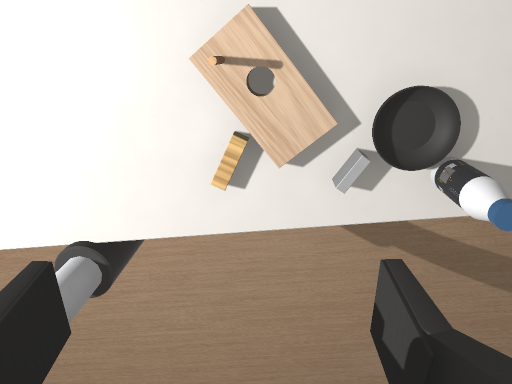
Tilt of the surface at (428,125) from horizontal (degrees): 0
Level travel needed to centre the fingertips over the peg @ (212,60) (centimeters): 7.4
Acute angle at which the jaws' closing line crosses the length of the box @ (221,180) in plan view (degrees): 65
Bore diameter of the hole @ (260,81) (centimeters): 3.5
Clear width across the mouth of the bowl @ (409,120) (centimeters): 10.2
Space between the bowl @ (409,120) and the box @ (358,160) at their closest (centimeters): 1.3
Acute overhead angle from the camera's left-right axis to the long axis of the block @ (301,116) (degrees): 51
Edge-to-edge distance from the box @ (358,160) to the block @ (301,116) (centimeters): 4.8
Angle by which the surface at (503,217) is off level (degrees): 0
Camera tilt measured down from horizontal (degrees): 70
